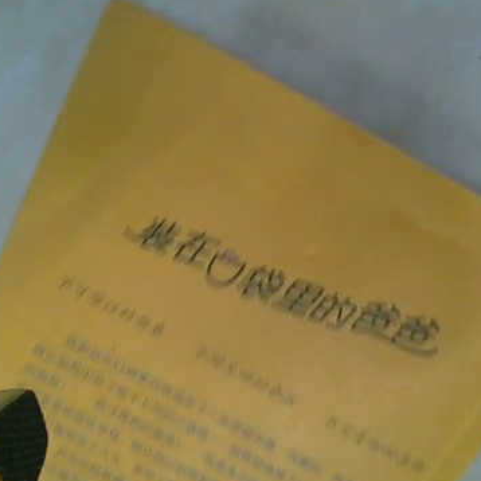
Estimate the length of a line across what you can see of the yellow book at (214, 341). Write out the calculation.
True size ~ 14.3 cm
Opposite edges: (13, 228), (458, 478)
Apparent size = sqrt((458 - 13)**2 + (478 - 228)**2) = 510 px
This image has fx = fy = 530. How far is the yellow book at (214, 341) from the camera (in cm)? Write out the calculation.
Depth = focal length * true size / apparent size = 530 * 14.3 / 510 = 14.9 cm
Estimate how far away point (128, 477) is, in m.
0.157
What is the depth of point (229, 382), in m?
0.147
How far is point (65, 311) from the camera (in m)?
0.147
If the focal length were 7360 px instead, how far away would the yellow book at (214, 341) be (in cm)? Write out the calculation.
Depth = focal length * true size / apparent size = 7360 * 14.3 / 510 = 206.4 cm
